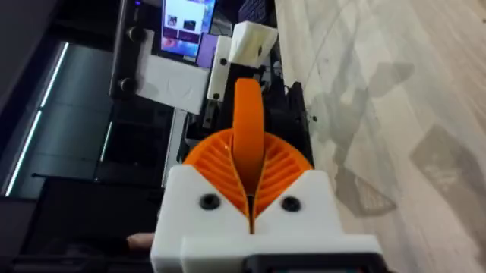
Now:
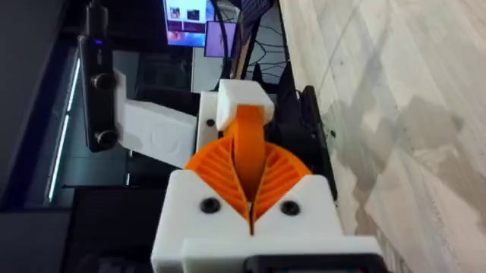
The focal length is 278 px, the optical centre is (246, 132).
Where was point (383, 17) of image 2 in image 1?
[363, 22]
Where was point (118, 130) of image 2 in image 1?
[138, 81]
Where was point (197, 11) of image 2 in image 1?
[194, 22]
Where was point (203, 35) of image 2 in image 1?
[197, 45]
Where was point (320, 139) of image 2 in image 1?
[303, 124]
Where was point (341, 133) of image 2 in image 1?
[322, 118]
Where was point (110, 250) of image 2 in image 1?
[78, 240]
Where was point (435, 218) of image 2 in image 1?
[389, 166]
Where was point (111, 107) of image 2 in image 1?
[136, 59]
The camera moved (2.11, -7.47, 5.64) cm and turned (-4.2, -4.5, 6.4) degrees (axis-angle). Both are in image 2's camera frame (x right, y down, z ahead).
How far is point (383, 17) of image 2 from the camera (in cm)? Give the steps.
Same point in image 1: (363, 22)
Lens distortion: small
With the camera's turn undone = (363, 22) rotated by (4.2, 4.5, -6.4) degrees = (379, -22)
Disparity in y = -22 - 17 = -39 px
Pixels from centre = -22 - 132 = -154 px
Depth = (focal length × move down - pixels from centre × move ahead) / disparity = (278 × (-7.47) - (-154) × 5.64) / (-39) = (-2076.66 - (-868.56)) / (-39) = -1208.1 / (-39) = 31.0 cm
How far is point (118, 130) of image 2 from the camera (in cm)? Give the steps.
Same point in image 1: (138, 81)
Lens distortion: small
With the camera's turn undone = (138, 81) rotated by (4.2, 4.5, -6.4) degrees = (155, 72)
Disparity in y = 72 - 130 = -58 px
Pixels from centre = 72 - 132 = -60 px
Depth = (focal length × move down - pixels from centre × move ahead) / disparity = (278 × (-7.47) - (-60) × 5.64) / (-58) = (-2076.66 - (-338.4)) / (-58) = -1738.26 / (-58) = 30.0 cm
